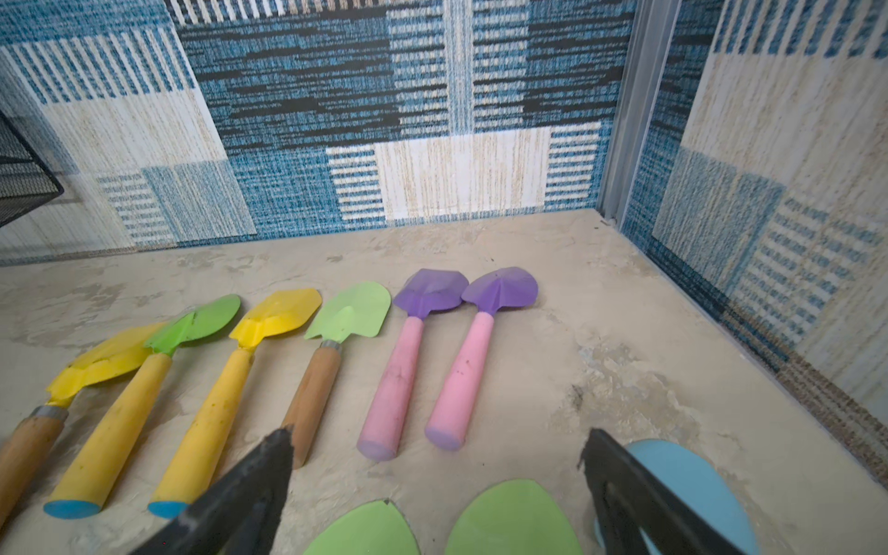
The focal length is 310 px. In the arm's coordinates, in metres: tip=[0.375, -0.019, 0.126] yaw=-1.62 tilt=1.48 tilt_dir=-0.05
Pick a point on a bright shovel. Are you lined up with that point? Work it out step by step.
Bright shovel: at (285, 311)
Spot straight below the gripper: below the image
Gap right in the image ≈ -0.150 m
Gap up in the image ≈ 0.174 m
Image right, in the arm's axes = (cos(yaw), sin(yaw)) = (cos(-1.62), sin(-1.62)) = (-0.049, -0.999)
Image up, in the arm's axes = (-sin(yaw), cos(yaw)) = (0.999, -0.049)
Move = gap right · image right + gap up · image up = -0.150 · (-0.049, -0.999) + 0.174 · (0.999, -0.049) = (0.181, 0.141) m
New position = tip + move = (0.375, -0.019) + (0.181, 0.141) = (0.556, 0.122) m
Length of the move = √(0.181² + 0.141²) = 0.229 m
Lined up (within 0.02 m)? 0.229 ≥ 0.02, so no
